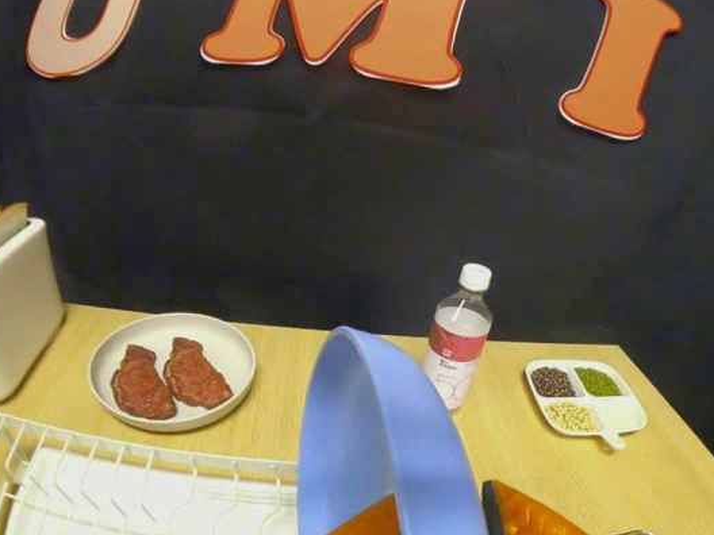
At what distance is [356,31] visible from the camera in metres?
0.497

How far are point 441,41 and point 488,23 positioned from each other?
0.239 ft

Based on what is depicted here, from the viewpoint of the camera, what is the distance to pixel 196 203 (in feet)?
1.989

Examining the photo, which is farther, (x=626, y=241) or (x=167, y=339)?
(x=626, y=241)

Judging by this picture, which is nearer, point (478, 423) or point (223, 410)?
point (223, 410)

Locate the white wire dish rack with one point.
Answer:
(111, 531)

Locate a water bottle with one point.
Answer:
(457,339)

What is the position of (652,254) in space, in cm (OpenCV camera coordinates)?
(49.9, -3.6, 63.6)

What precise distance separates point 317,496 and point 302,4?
603mm

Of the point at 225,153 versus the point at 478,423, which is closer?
the point at 478,423

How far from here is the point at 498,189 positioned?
0.595 meters

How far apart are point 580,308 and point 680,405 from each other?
40.8 centimetres

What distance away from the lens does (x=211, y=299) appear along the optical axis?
0.672m

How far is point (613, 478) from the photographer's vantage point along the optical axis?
0.363 meters

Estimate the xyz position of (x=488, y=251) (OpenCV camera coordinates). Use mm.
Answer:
(194, -28, 636)

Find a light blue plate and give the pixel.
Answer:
(382, 449)

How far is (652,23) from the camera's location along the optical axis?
1.511 feet

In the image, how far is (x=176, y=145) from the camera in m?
0.569

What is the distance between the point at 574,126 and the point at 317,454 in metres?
0.579

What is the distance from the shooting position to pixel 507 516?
0.097 m
